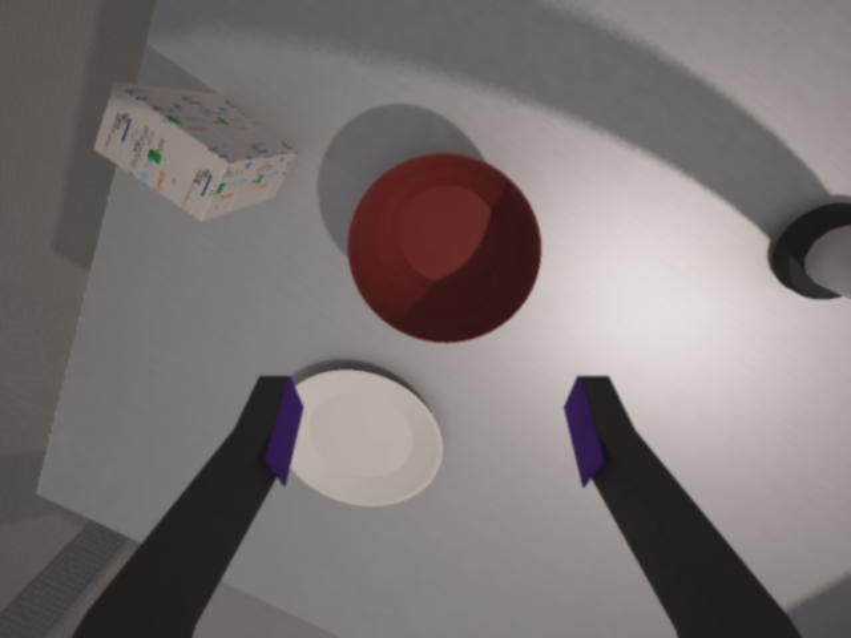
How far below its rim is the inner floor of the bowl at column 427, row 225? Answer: 7.7 centimetres
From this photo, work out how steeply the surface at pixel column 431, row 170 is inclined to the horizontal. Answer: 58°
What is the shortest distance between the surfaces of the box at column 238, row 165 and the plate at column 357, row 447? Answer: 20.6 centimetres
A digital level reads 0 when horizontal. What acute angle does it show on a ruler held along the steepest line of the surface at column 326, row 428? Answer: 0°
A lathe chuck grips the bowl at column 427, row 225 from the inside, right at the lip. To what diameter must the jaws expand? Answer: 16.5 centimetres
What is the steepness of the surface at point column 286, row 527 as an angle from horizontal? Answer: 0°
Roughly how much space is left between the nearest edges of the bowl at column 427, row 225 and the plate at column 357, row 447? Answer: 11.0 centimetres
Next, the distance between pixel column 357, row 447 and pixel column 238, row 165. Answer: 38.5 centimetres
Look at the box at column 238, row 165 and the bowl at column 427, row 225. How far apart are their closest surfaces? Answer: 8.8 centimetres
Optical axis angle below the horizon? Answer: 65°
